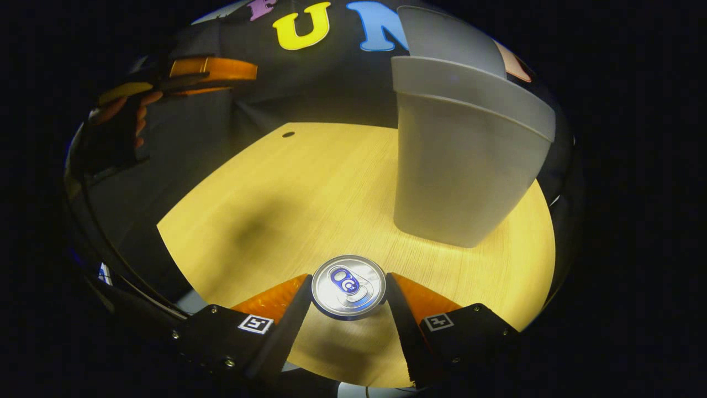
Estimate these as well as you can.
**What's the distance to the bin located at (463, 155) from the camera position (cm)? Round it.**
Close to 15 cm.

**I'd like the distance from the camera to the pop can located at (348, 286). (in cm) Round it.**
13 cm, roughly.

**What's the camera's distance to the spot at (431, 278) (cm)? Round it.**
Looks like 23 cm.

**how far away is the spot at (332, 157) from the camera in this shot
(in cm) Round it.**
48 cm or so.

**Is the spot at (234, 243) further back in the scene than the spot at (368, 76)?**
no

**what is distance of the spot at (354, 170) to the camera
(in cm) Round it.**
Its depth is about 43 cm.

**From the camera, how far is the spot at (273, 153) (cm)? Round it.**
The depth is 55 cm.

